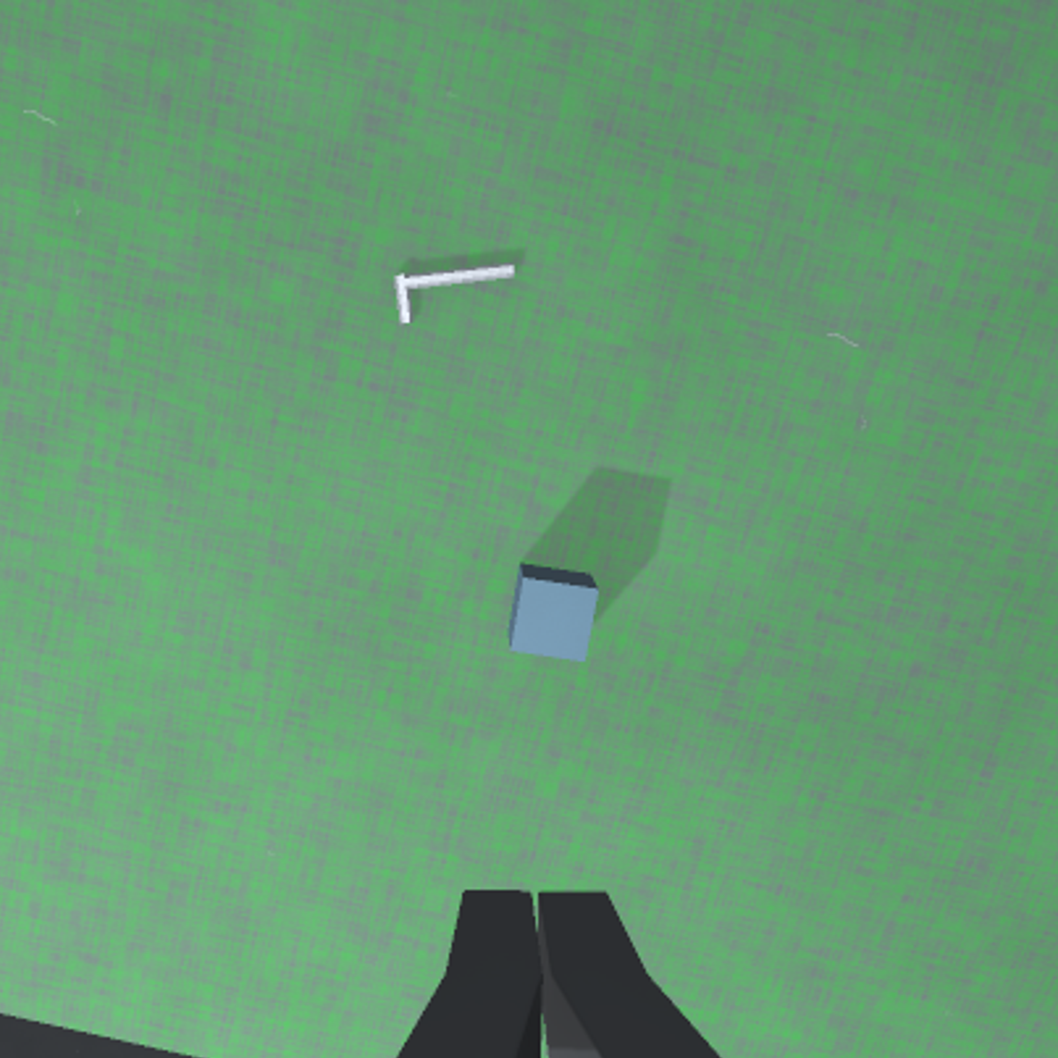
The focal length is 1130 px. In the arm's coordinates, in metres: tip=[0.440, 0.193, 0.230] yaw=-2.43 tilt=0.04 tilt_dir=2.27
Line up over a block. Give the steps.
Block: at (552, 613)
Going straight down, the gripper lands at: (496, 610)
Offset right in the image ~ 0.015 m
Offset up in the image ~ 0.004 m
Image right, in the arm's axes = (cos(yaw), sin(yaw)) = (cos(-2.43), sin(-2.43)) = (-0.757, -0.653)
Image up, in the arm's axes = (-sin(yaw), cos(yaw)) = (0.653, -0.757)
Move = offset right * image right + offset up * image up = 0.015 * (-0.757, -0.653) + 0.004 * (0.653, -0.757) = (-0.009, -0.013) m
Goal = tip + move = (0.440, 0.193) + (-0.009, -0.013) = (0.431, 0.180) m
Distance to move = sqrt((-0.009)**2 + (-0.013)**2) = 0.016 m
Already lined up (within 0.02 m)? 0.016 < 0.02, so yes
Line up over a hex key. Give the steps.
Hex key: at (442, 282)
Going straight down, the gripper lands at: (496, 610)
Offset right in the image ~ -0.015 m
Offset up in the image ~ 0.091 m
Image right, in the arm's axes = (cos(yaw), sin(yaw)) = (cos(-2.43), sin(-2.43)) = (-0.757, -0.653)
Image up, in the arm's axes = (-sin(yaw), cos(yaw)) = (0.653, -0.757)
Move = offset right * image right + offset up * image up = -0.015 * (-0.757, -0.653) + 0.091 * (0.653, -0.757) = (0.071, -0.059) m
Goal = tip + move = (0.440, 0.193) + (0.071, -0.059) = (0.511, 0.134) m
Distance to move = sqrt(0.071**2 + (-0.059)**2) = 0.092 m
Already lined up (within 0.02 m)? 0.092 >= 0.02, so no
